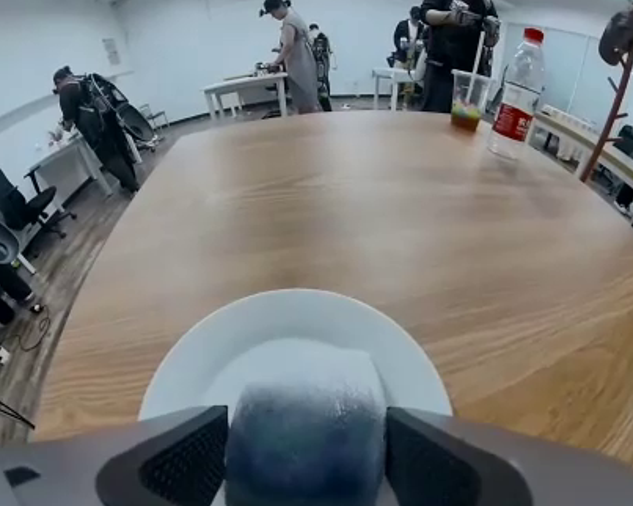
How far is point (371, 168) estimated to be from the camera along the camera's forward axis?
0.303 m

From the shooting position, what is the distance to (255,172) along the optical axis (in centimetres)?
31.0

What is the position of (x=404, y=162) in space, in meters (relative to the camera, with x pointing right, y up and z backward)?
(0.121, 0.127, -0.320)

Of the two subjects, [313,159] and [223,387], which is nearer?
[223,387]

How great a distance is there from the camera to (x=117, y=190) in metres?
2.407

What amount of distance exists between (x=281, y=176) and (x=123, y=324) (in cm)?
23.3

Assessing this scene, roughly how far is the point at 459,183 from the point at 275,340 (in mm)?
291

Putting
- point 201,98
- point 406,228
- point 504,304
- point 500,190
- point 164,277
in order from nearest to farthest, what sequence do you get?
1. point 504,304
2. point 164,277
3. point 406,228
4. point 500,190
5. point 201,98

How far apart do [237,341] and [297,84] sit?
9.886 feet

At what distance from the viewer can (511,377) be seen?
10.9cm

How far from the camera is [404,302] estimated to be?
152 millimetres

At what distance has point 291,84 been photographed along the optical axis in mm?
2473

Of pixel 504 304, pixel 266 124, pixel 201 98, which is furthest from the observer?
pixel 201 98

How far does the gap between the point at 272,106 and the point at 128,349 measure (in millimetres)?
5982

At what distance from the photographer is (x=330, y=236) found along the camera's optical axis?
204 mm

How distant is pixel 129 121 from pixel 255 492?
301.4 centimetres

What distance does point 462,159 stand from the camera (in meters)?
0.341

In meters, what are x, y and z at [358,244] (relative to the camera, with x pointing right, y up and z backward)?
(0.035, 0.007, -0.196)

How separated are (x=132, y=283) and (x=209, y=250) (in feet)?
0.245

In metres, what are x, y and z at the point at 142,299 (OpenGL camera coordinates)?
(-0.138, -0.033, -0.159)

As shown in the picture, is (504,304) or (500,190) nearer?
(504,304)

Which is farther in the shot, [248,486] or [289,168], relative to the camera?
[289,168]

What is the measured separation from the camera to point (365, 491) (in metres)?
0.058
